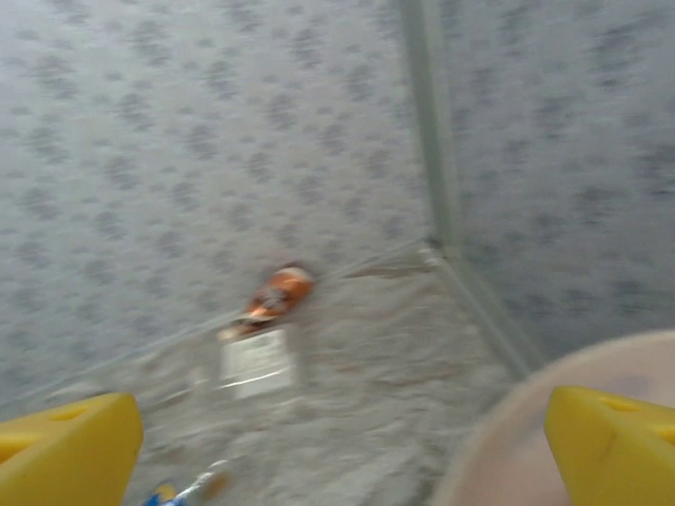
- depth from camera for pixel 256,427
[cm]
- It's roughly 54.5 centimetres from the lens.
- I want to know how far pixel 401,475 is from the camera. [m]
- I'd estimate 0.453 metres.
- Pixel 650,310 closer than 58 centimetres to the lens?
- yes
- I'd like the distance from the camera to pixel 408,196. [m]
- Estimated at 0.701 metres.
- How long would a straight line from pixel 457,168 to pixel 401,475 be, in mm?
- Straight line: 423 millimetres.
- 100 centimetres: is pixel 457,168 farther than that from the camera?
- no
